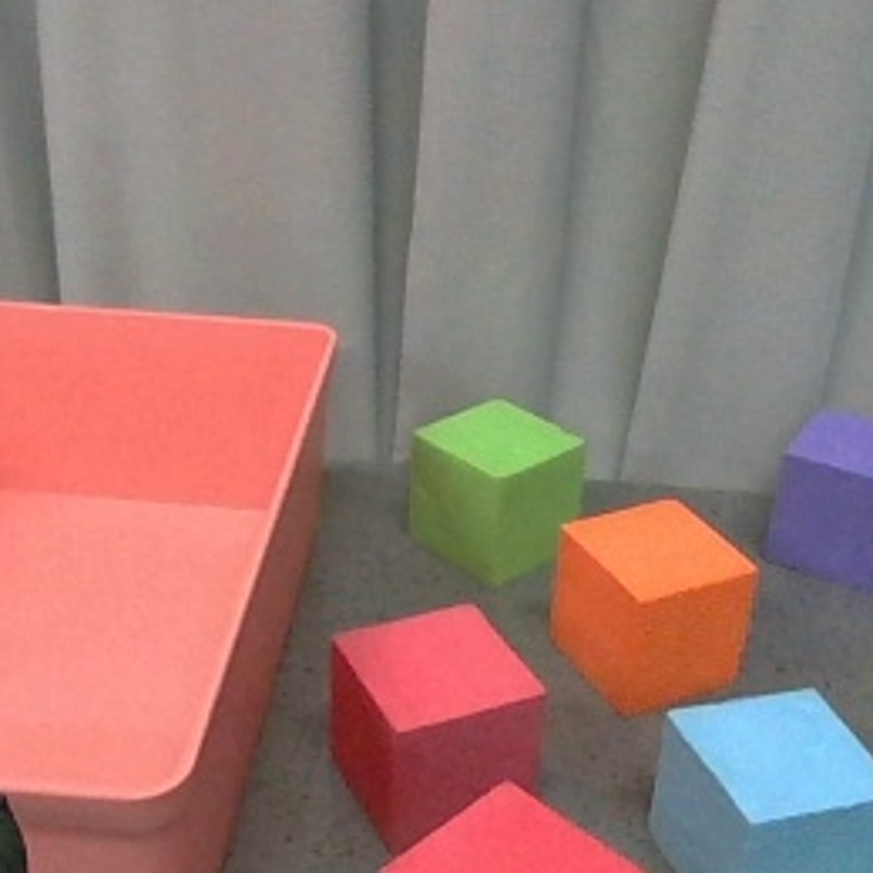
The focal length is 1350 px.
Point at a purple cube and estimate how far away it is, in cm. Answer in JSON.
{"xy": [851, 468], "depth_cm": 62.9}
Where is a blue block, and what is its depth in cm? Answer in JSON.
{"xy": [770, 817], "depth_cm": 42.8}
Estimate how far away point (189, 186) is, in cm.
67.3
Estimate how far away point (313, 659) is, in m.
0.584
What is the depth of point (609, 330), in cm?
71.2
